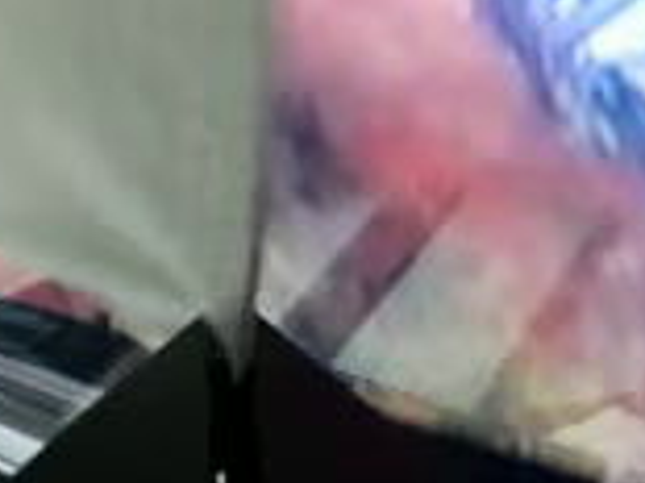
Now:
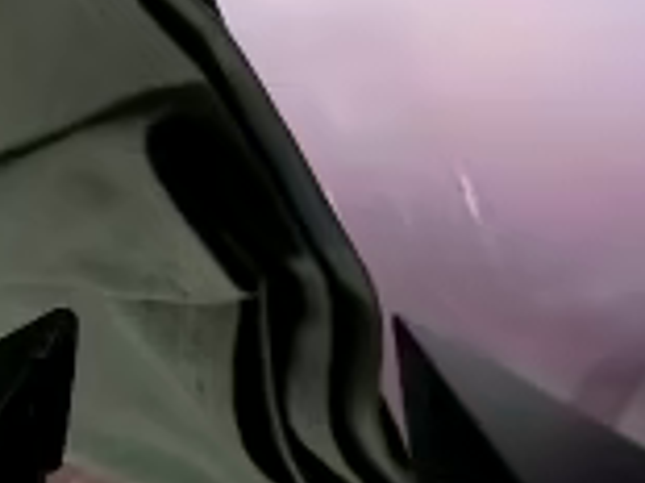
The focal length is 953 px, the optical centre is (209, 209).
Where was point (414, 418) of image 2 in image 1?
on the gripper
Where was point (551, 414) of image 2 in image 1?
on the gripper
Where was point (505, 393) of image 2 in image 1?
on the gripper
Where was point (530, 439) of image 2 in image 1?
on the gripper
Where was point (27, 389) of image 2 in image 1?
on the gripper
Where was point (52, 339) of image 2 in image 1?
on the gripper
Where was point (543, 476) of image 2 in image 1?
on the gripper
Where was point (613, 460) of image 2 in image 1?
on the gripper
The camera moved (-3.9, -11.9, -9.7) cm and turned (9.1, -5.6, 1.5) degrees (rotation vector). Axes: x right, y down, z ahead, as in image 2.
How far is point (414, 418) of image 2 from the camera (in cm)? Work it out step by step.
Match in image 1: it moves with the camera, so can't triangulate
Estimated depth ≈ 18.3 cm
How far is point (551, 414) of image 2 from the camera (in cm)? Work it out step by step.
Match in image 1: it moves with the camera, so can't triangulate
Estimated depth ≈ 14.9 cm
